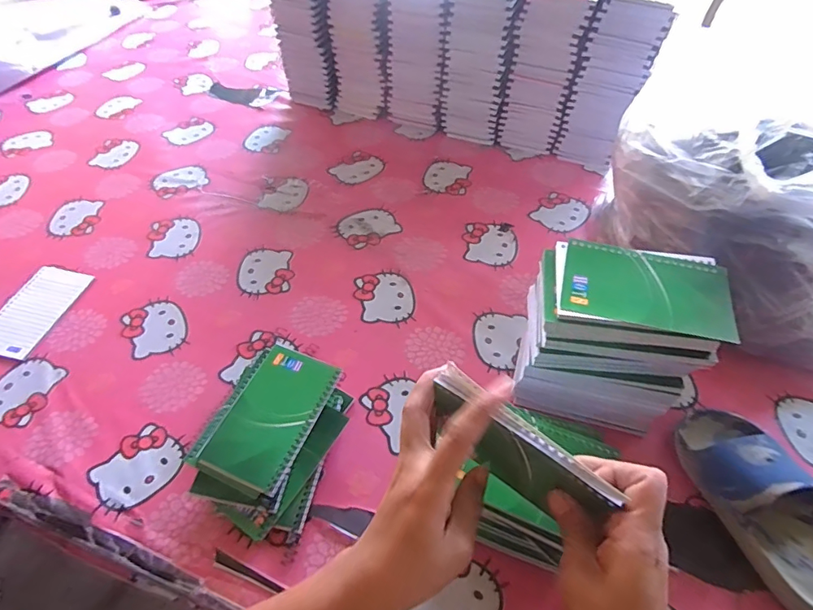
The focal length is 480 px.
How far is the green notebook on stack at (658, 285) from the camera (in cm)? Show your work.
Endpoints: (556, 277), (732, 304)
True span ≈ 14.5 cm
Apparent span = √((732 - 556)² + (304 - 277)²) = 178 px
Distance from the camera = focal length × true span / apparent span = 480 × 14.5 / 178 = 39.1 cm
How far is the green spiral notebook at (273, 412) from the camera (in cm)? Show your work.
Endpoints: (301, 353), (226, 483)
True span ≈ 14.2 cm
Apparent span = √((301 - 226)² + (483 - 353)²) = 150 px
Distance from the camera = focal length × true span / apparent span = 480 × 14.2 / 150 = 45.4 cm
